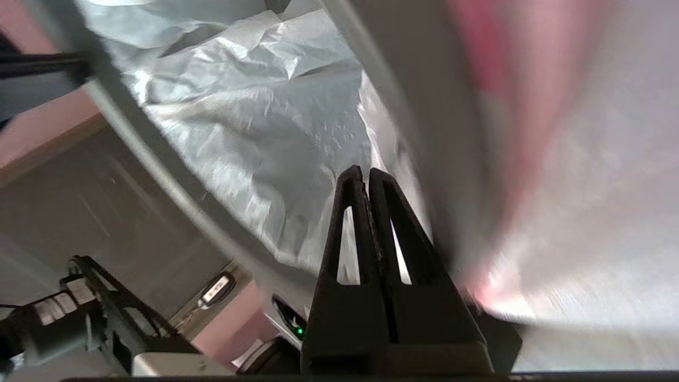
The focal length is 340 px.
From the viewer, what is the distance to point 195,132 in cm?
24.0

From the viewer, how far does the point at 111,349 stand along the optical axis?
0.512m

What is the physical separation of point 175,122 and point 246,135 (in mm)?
53

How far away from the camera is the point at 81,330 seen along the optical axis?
0.496m

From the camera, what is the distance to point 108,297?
0.498 m

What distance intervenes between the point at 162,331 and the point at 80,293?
0.158m

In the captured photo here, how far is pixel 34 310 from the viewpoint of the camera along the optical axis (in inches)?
18.87

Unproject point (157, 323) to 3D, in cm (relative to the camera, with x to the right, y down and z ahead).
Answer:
(-26.0, 18.9, 48.1)

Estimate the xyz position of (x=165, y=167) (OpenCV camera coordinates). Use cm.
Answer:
(-12.6, -1.7, 24.5)

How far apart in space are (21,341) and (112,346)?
0.348 ft

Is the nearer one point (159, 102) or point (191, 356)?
point (159, 102)

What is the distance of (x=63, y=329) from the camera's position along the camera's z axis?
481 mm

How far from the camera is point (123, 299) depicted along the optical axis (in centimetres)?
50.5

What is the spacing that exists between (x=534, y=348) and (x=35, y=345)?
0.785 meters

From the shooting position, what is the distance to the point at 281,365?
1.695ft
